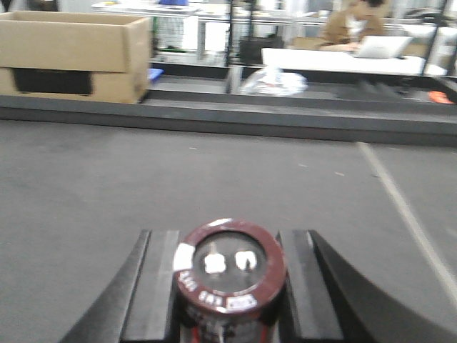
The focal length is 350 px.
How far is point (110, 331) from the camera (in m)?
0.07
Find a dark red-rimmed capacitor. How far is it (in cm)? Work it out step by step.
Pixel: (229, 264)
Endpoints: (175, 280), (284, 280)
Apparent size = 284 − 175 = 109 px
Physical size ≈ 2.7 cm
Distance from the camera = focal length × physical size / apparent size = 350 × 2.7 / 109 = 8.7 cm
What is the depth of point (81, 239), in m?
0.64
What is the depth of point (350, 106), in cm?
128.1
